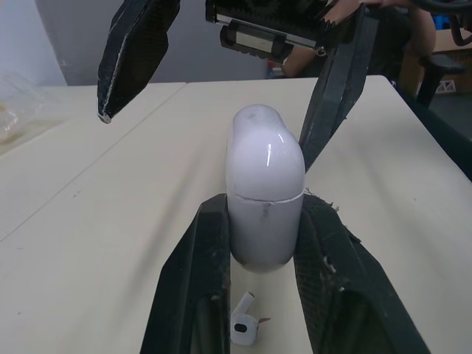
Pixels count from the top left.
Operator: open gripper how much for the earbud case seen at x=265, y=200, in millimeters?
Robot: 20 millimeters
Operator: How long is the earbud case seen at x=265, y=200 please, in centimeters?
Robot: Roughly 4.9 centimeters.
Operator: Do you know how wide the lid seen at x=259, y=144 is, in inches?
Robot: 0.8 inches wide.
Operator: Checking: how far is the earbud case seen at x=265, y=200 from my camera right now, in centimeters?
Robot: Its depth is about 7.1 centimeters.
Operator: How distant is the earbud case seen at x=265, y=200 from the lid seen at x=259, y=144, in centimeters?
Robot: I get 1.4 centimeters.
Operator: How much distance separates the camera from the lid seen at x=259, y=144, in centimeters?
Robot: I'd say 7.2 centimeters.
